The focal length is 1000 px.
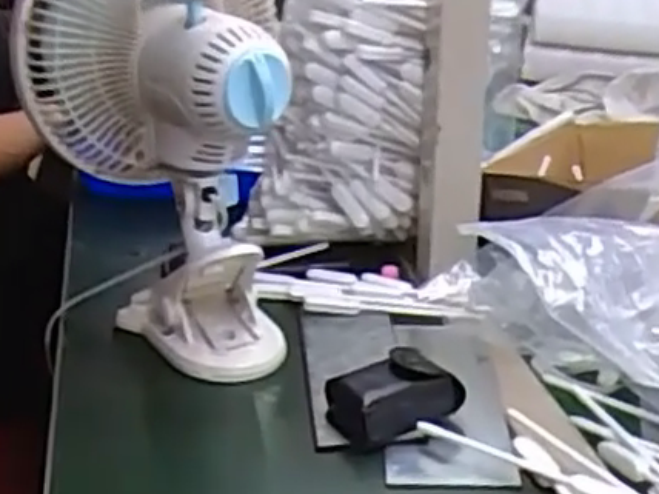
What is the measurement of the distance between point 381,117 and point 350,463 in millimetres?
293

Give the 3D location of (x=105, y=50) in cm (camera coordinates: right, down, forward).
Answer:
(-15.1, -13.3, 67.3)

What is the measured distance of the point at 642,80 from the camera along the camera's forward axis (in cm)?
133.7

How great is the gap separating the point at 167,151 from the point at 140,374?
0.536 ft

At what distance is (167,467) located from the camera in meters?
0.658

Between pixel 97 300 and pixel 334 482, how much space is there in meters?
0.275

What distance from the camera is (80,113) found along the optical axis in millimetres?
685

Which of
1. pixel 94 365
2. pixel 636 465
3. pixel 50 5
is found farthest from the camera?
pixel 94 365

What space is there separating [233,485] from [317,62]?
0.322m

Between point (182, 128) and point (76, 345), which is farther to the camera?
point (76, 345)

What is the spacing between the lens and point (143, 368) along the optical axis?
0.734 meters

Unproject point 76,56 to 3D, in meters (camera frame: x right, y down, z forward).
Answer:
(-0.172, -0.129, 0.676)

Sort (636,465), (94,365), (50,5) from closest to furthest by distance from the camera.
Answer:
(636,465) → (50,5) → (94,365)

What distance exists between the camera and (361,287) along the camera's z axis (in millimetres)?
816

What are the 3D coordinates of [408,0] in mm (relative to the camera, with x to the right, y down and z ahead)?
(61, -188, 758)

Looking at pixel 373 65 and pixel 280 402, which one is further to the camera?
pixel 373 65

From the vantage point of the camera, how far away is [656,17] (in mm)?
1491

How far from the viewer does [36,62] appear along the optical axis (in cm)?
67.6

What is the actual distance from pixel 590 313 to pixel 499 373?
17.1 cm

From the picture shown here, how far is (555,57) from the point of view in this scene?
1.404 m

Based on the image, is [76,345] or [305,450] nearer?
[305,450]

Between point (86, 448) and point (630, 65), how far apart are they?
3.198 feet

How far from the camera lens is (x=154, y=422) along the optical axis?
27.10 inches
